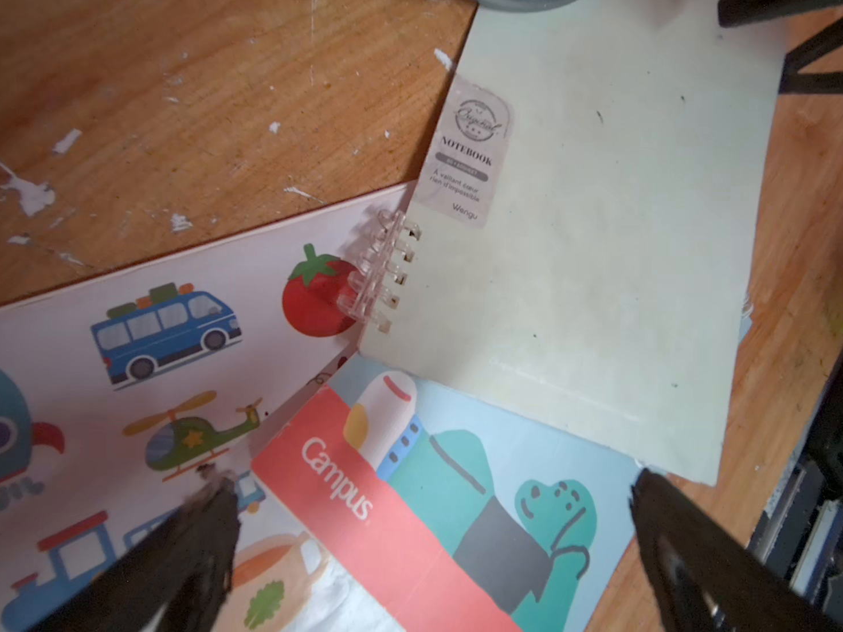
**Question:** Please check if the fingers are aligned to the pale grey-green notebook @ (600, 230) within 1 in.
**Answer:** No

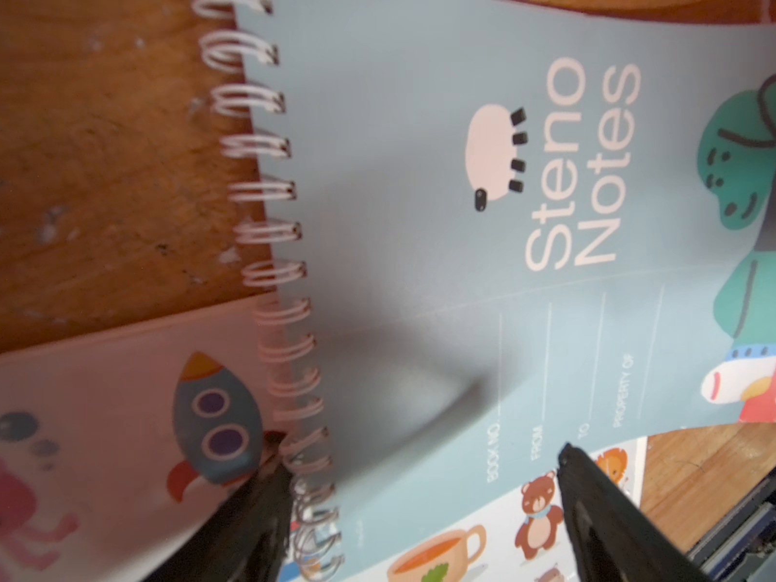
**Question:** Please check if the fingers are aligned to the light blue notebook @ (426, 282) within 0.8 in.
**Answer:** No

